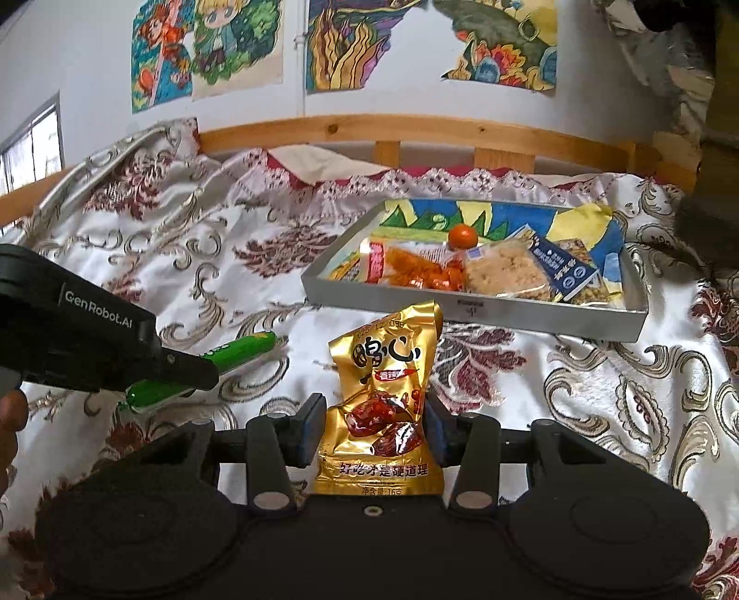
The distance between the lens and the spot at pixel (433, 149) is 23.2 inches.
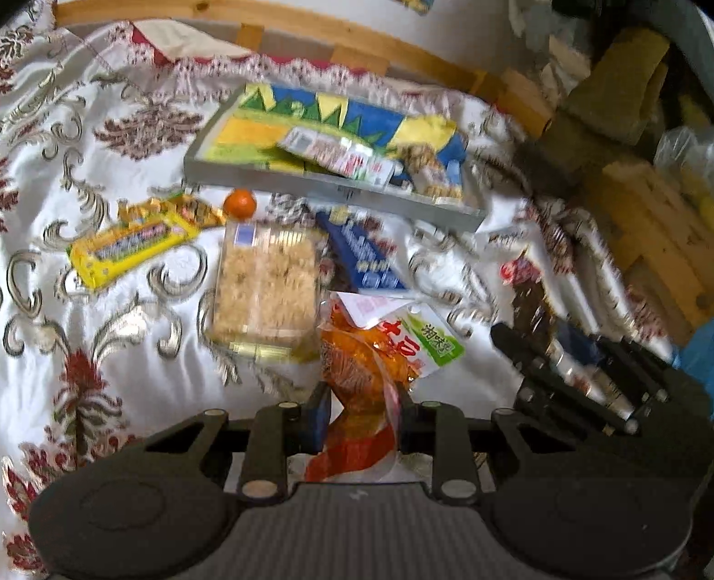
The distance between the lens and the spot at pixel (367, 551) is 1.7 inches.
